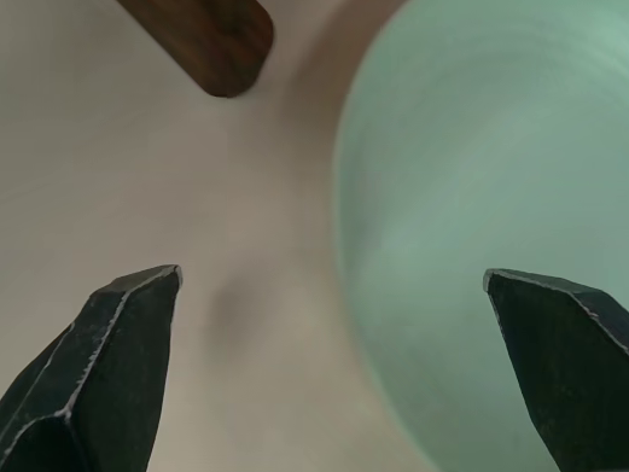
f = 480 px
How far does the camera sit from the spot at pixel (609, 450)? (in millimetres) Maybe 70 millimetres.
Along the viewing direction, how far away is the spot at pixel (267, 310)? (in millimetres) It's roughly 133 millimetres from the lens.
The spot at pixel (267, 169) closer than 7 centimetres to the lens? No.
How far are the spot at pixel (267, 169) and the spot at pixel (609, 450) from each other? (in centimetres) I get 10.5 centimetres.
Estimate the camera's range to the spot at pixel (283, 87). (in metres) 0.148 metres, roughly.
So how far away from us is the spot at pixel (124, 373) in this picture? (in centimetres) Estimated at 6.9 centimetres.
